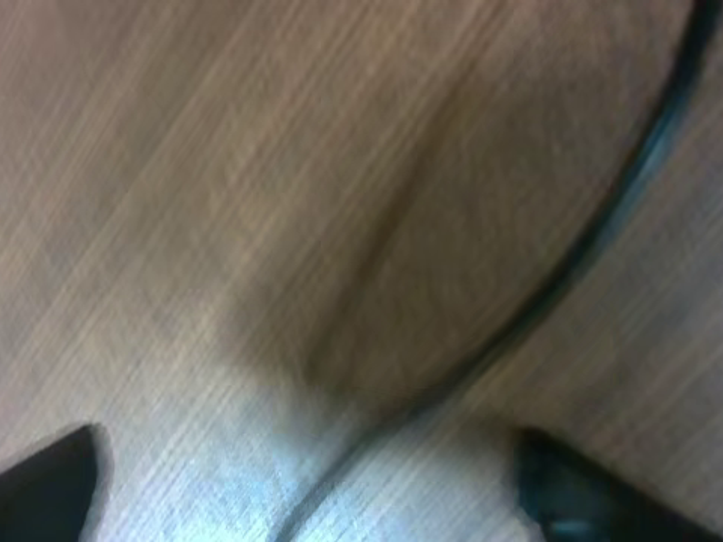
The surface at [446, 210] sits 4 in from the camera.
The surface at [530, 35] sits 4 in from the camera.
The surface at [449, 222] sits 4 in from the camera.
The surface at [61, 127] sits 6 in from the camera.
